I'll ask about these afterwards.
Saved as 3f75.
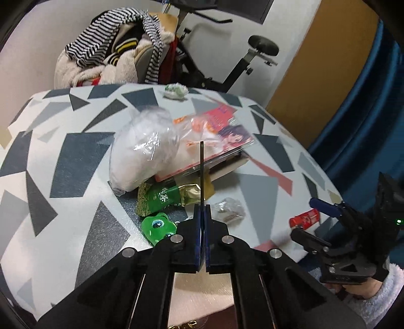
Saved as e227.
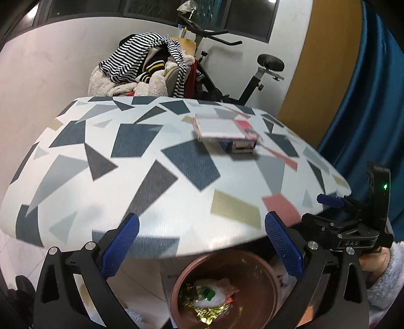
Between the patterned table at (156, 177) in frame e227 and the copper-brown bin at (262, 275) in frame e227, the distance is 14 inches.
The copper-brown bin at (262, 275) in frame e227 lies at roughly 12 inches from the camera.
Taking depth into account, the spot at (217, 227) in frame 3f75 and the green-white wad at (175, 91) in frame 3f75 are 16 inches apart.
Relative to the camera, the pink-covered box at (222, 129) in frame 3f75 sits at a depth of 9 inches.
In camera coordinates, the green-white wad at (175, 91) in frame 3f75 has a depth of 15 inches.
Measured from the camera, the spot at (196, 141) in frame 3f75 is 8 inches away.
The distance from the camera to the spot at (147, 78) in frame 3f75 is 23 inches.
